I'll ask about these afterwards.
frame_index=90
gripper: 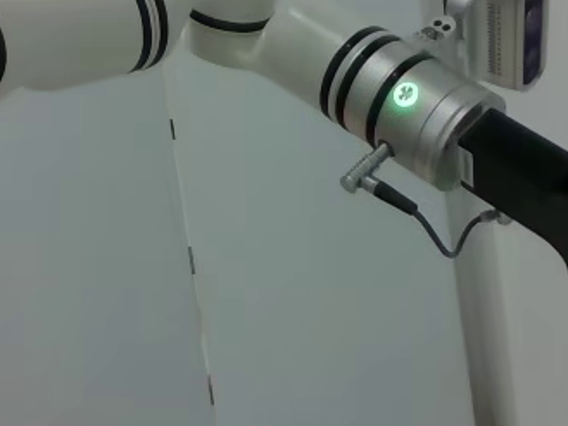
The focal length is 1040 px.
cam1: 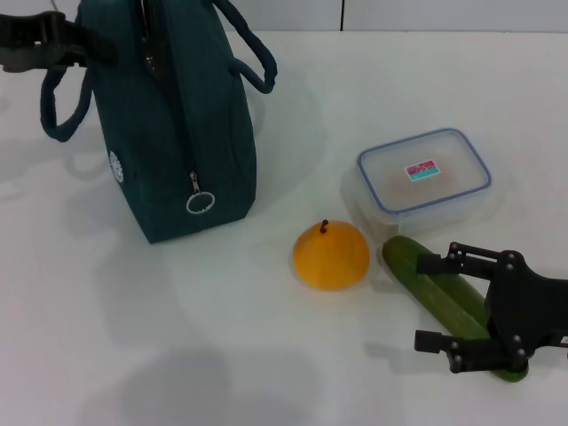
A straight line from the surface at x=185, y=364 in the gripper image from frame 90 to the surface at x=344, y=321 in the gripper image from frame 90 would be 0.26 meters long.
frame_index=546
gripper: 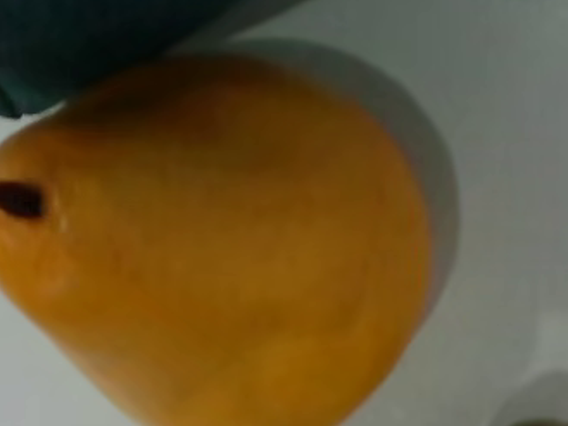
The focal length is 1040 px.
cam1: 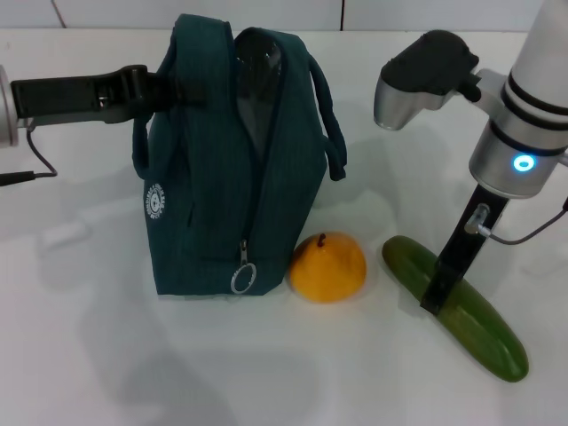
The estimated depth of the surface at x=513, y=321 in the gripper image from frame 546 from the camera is 0.20 meters.
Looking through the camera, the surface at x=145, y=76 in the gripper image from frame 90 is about 1.64 meters away.
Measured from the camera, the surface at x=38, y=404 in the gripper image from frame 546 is 0.22 meters away.
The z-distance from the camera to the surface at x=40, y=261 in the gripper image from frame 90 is 1.63 meters.
